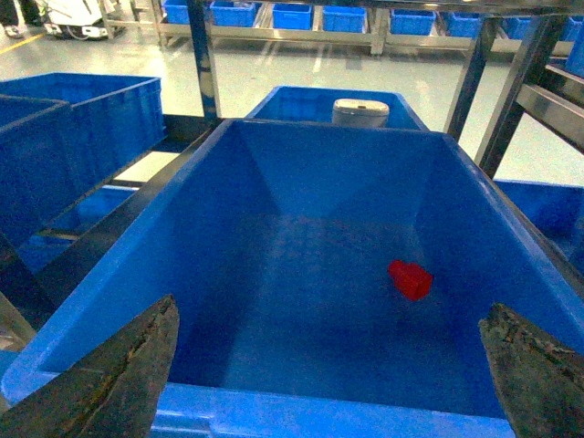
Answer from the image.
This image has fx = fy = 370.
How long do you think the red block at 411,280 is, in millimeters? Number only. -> 64
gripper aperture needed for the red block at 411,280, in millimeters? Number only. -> 45
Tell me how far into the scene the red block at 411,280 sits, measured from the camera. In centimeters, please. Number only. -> 48.5
